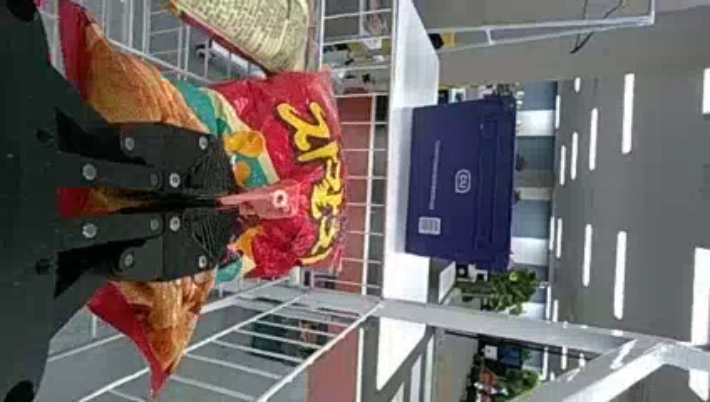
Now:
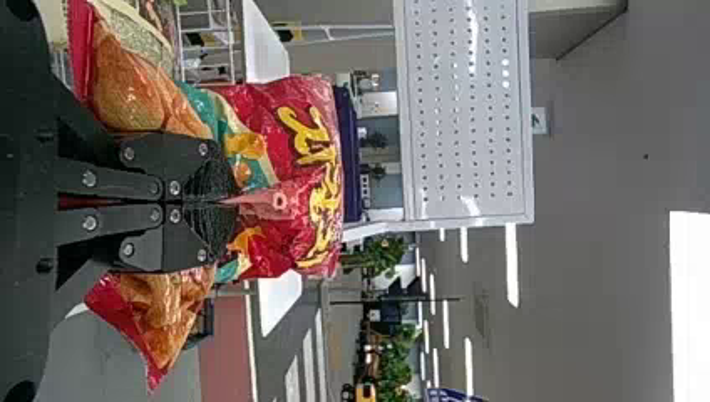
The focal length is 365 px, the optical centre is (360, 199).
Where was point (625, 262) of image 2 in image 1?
out of view
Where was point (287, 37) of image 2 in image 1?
[437, 44]
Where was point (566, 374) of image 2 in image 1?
out of view
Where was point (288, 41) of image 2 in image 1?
[440, 47]
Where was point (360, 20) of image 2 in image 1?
[526, 21]
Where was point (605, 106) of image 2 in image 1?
out of view
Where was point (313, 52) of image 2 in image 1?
[463, 60]
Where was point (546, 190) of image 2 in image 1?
out of view
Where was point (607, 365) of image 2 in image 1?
out of view
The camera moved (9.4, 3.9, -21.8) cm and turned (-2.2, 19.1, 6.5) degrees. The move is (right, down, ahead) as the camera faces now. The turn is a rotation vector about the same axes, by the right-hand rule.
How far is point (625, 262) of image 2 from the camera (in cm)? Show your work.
Same point in image 1: out of view, so can't triangulate
Depth by eye ≈ 217.5 cm
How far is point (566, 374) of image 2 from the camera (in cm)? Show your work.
Same point in image 1: out of view, so can't triangulate
Depth by eye ≈ 294.9 cm
